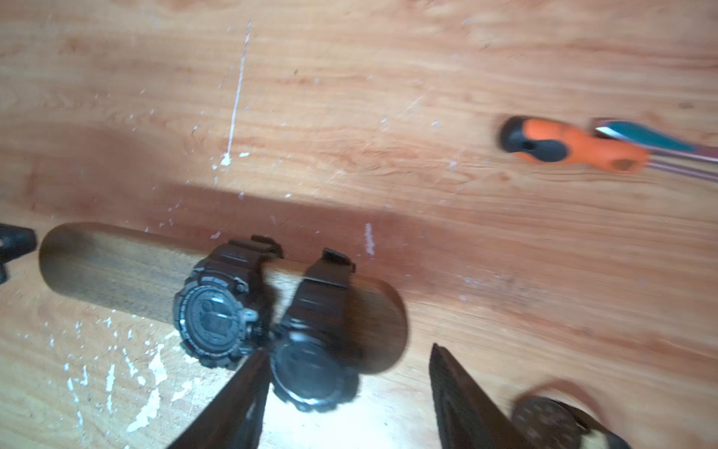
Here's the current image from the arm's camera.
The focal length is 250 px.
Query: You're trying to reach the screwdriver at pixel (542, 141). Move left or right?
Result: Pretty sure it's right.
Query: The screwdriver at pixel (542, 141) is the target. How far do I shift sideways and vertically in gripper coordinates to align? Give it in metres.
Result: Move the gripper 0.155m to the right and 0.049m up.
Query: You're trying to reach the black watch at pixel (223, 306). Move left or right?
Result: Pretty sure it's left.
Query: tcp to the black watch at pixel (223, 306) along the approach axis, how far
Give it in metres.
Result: Close to 0.040m.
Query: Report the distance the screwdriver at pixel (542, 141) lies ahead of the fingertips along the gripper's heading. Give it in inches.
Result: Roughly 5.9in.
